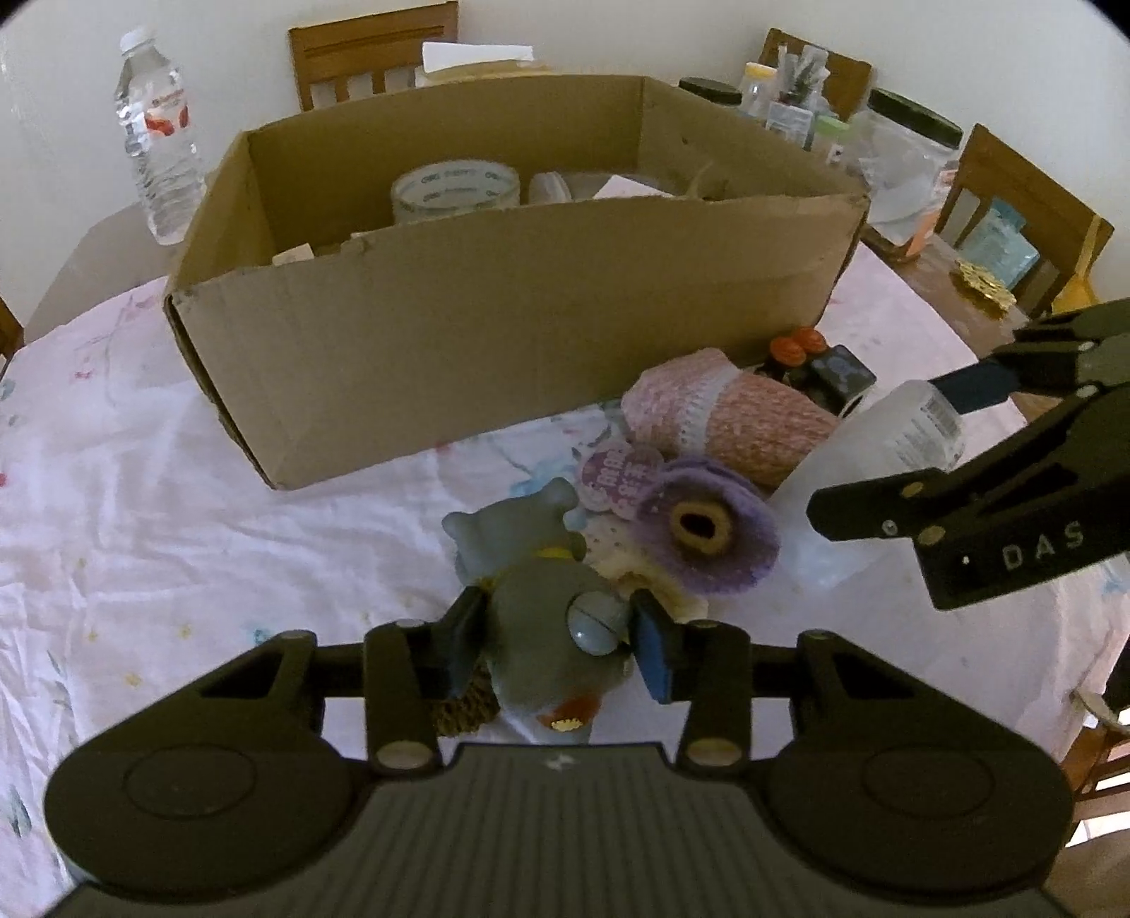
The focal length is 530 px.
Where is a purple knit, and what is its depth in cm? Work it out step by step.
Location: (692, 476)
Edge pixels: (655, 478), (763, 577)
Size in pixels = √((763 − 655)² + (577 − 478)²) = 147 px
Real size ≈ 5.0 cm
Depth = focal length × real size / size in pixels = 530 × 5.0 / 147 = 18.0 cm
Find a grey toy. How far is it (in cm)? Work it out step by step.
Location: (555, 652)
Edge pixels: (486, 638), (617, 594)
Size in pixels = √((617 − 486)² + (638 − 594)²) = 138 px
Real size ≈ 3.4 cm
Depth = focal length × real size / size in pixels = 530 × 3.4 / 138 = 13.1 cm
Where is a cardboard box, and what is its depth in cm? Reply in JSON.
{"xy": [417, 336], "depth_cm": 17.0}
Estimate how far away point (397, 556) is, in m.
0.192
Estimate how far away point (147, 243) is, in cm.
35.9
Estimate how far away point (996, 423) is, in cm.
25.7
